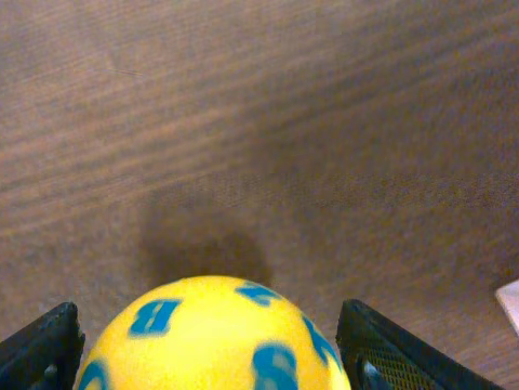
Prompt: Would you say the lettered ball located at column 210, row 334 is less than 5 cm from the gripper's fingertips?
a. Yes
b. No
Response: a. Yes

